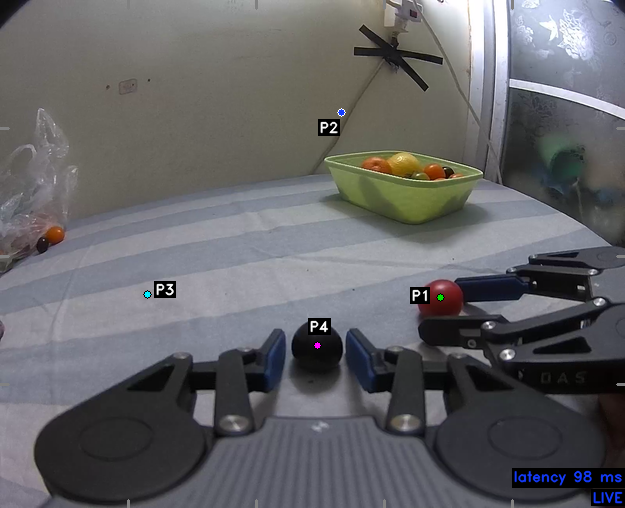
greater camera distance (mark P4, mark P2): mark P2
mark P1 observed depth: 6.6 inches
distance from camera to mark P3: 8.0 inches
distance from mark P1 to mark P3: 8.5 inches
